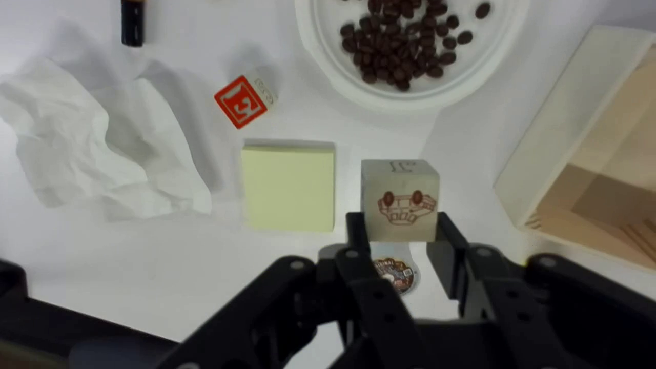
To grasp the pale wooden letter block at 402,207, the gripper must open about 3.2 cm.
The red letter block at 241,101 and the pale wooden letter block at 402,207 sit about 16.0 cm from each other.
